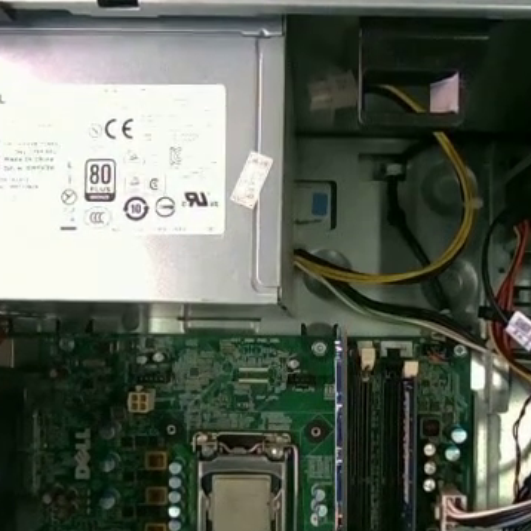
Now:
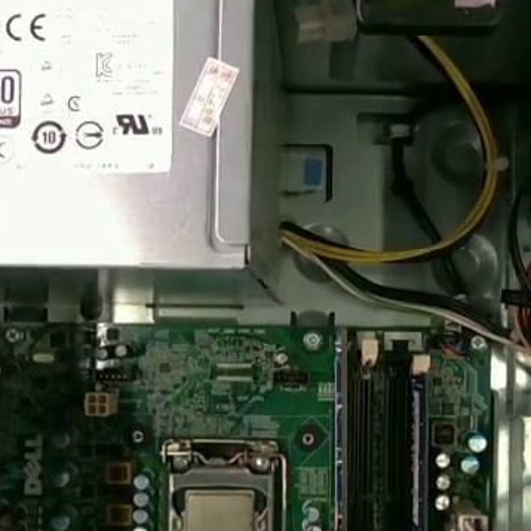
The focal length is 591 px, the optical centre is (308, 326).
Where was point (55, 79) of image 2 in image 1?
[140, 166]
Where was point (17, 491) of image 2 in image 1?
[68, 476]
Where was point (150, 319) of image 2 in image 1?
[181, 330]
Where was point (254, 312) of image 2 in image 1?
[269, 324]
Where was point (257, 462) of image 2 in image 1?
[273, 451]
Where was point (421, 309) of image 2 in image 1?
[412, 322]
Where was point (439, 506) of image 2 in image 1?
[426, 488]
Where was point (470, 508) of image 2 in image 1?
[453, 490]
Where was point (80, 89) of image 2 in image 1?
[159, 174]
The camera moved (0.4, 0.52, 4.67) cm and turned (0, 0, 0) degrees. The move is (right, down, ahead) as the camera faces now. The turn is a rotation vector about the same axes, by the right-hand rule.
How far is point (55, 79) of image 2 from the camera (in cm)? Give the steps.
In image 1: (140, 166)
Lens distortion: small
Corrected for the turn = (140, 166) rotated by (0, 0, 0) degrees = (140, 166)
Disparity in y = 166 − 79 = 87 px
Pixels from centre = 166 − 326 = -160 px
Depth = (focal length × move down − pixels from centre × move ahead) ÷ disparity = (591 × 0.52 − (-160) × 4.67) ÷ 87 = (307.32 − (-747.2)) ÷ 87 = 1054.52 ÷ 87 = 12.1 cm
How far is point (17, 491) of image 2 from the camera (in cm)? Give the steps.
In image 1: (68, 476)
Lens distortion: small
Corrected for the turn = (68, 476) rotated by (0, 0, 0) degrees = (68, 476)
Disparity in x = 68 − 17 = 51 px
Pixels from centre = 68 − 308 = -240 px
Depth = (focal length × move right − pixels from centre × move ahead) ÷ disparity = (591 × 0.4 − (-240) × 4.67) ÷ 51 = (236.4 − (-1120.8)) ÷ 51 = 1357.2 ÷ 51 = 26.6 cm
